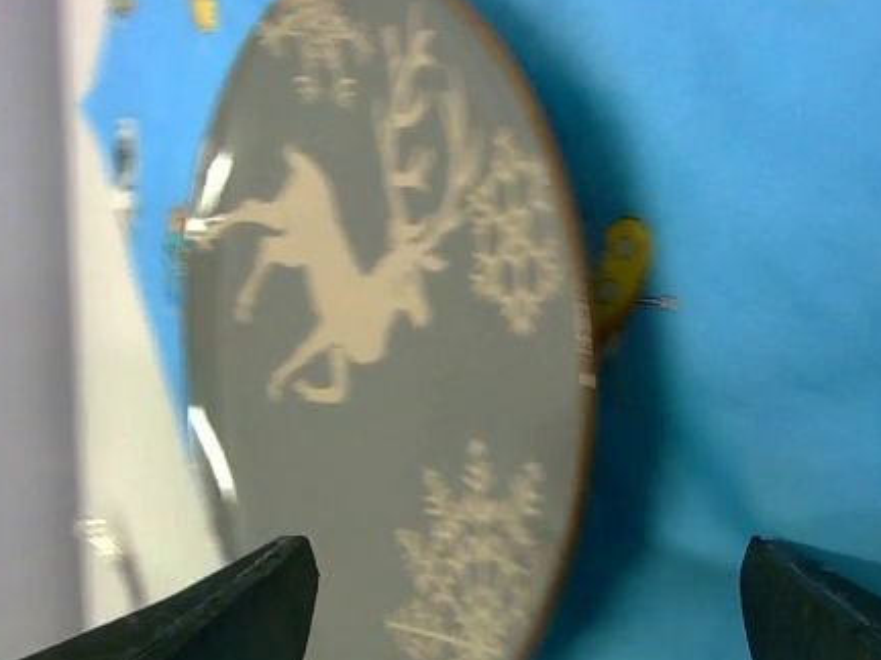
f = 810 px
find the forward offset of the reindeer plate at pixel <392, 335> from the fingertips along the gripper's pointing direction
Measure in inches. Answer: 3.4 inches.
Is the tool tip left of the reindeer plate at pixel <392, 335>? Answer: No.
